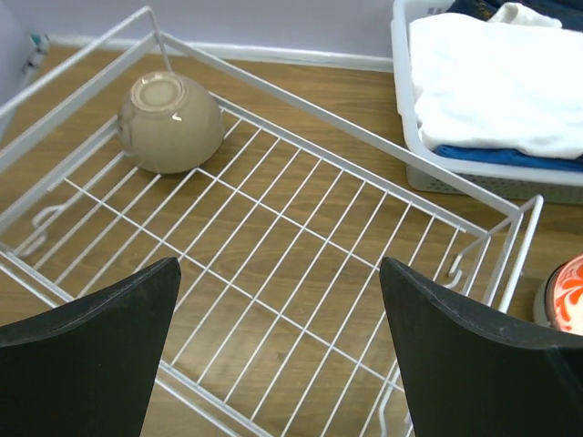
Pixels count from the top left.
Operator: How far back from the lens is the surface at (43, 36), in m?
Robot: 0.522 m
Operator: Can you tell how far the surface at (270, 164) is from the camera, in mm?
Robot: 437 mm
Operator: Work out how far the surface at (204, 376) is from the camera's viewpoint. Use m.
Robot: 0.329 m
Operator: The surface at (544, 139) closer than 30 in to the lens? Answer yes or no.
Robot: Yes
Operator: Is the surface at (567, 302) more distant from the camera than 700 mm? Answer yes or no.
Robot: No
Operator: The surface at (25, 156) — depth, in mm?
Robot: 420 mm
